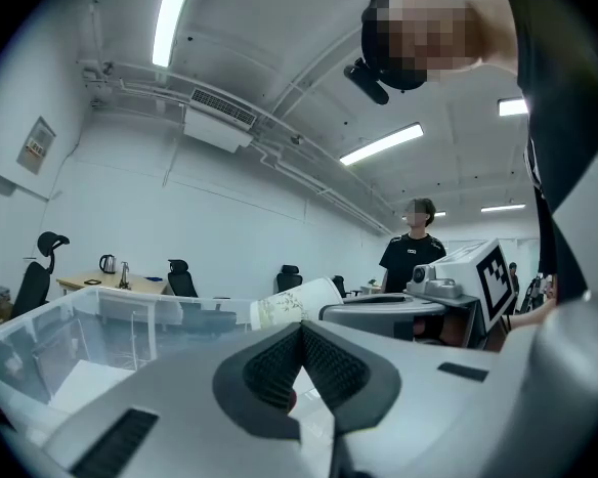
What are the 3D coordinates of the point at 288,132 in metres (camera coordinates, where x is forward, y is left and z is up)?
(2.585, 0.206, 2.008)

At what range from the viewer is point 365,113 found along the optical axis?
2112mm

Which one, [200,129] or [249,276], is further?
[249,276]

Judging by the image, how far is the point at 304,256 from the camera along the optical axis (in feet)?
11.130

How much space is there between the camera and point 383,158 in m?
3.132

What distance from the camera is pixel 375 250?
5.459 meters

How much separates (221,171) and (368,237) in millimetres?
4807

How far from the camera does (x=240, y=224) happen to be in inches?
102.41

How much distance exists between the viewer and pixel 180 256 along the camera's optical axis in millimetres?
1979

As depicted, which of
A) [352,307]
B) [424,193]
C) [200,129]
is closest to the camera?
[352,307]

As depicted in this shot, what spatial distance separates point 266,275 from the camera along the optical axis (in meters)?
2.822

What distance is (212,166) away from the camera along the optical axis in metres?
2.329

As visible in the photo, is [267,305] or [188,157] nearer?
[267,305]

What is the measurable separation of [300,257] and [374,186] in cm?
325.5

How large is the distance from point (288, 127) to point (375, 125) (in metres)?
1.681

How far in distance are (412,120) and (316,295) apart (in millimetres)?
3460

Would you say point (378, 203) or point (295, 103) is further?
point (378, 203)

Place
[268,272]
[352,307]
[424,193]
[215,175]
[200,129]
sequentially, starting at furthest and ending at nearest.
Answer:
[424,193] → [268,272] → [215,175] → [200,129] → [352,307]

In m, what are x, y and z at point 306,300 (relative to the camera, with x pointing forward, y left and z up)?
(0.144, -0.007, -0.060)

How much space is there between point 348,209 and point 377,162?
4.590 ft

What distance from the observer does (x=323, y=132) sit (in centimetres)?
271.2

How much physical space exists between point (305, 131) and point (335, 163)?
40.40 inches

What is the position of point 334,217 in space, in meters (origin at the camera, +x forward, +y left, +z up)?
(4.118, -0.960, 0.591)
